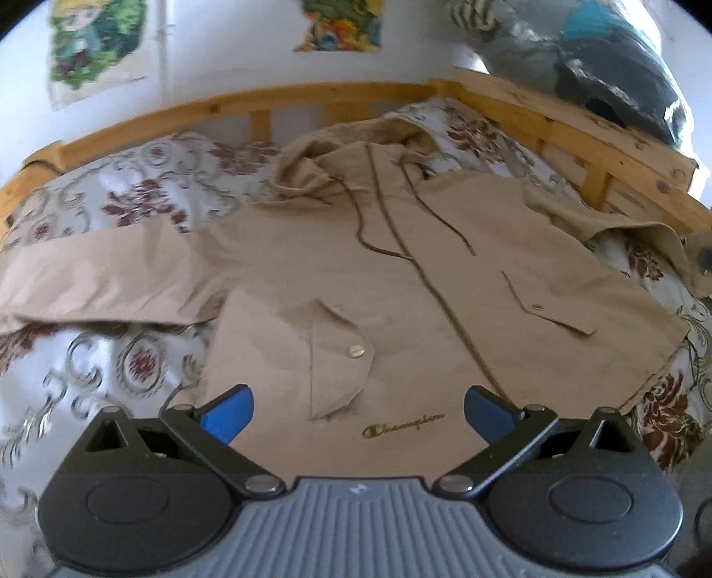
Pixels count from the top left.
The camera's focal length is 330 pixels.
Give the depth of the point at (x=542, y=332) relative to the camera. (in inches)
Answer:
13.9in
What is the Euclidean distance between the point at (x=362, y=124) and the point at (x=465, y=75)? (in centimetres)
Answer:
45.9cm
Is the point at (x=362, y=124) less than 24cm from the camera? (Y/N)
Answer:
N
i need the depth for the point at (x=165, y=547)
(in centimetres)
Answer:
3.6cm
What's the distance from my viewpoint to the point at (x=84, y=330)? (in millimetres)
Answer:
273mm
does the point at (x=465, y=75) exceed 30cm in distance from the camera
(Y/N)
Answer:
Y
